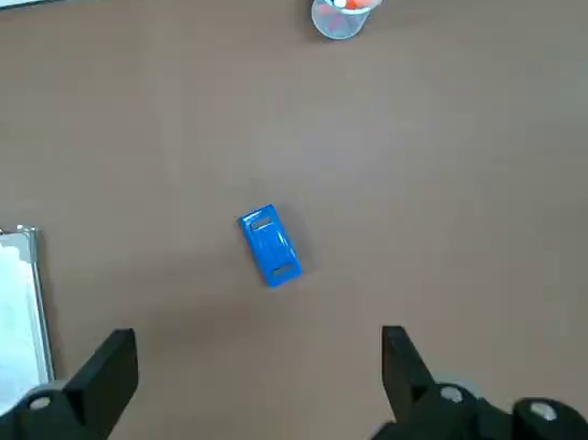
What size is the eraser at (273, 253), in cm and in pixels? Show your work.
Physical span ≈ 10.9 cm
Endpoints: (254, 210), (286, 281)
Apparent span = sqrt((286 - 254)^2 + (281 - 210)^2) = 78 px
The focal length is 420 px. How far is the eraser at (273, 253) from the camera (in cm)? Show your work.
Distance = focal length * physical span / apparent span = 420 * 10.9 / 78 = 58.7 cm
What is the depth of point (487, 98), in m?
0.628
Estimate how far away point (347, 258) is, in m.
0.614
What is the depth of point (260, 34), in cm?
62.1
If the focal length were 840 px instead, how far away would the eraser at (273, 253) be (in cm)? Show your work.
Distance = focal length * physical span / apparent span = 840 * 10.9 / 78 = 117.4 cm
